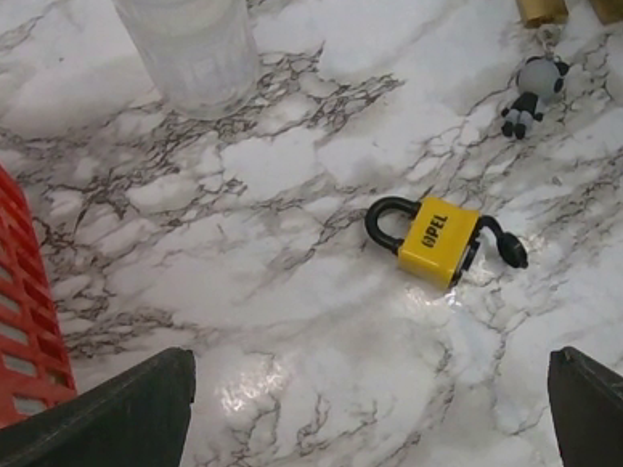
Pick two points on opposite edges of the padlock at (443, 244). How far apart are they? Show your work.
Actual size ≈ 4.7 cm
Opposite edges: (428, 281), (460, 207)
Size in pixels = √((460 − 428)² + (281 − 207)²) = 81 px
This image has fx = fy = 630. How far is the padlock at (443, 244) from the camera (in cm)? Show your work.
Distance = focal length × actual size ÷ size in pixels = 630 × 4.7 ÷ 81 = 36.6 cm
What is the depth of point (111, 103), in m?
0.384
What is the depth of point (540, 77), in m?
0.396
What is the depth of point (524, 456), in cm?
36.7
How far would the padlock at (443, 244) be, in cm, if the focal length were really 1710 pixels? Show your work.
Distance = focal length × actual size ÷ size in pixels = 1710 × 4.7 ÷ 81 = 99.2 cm
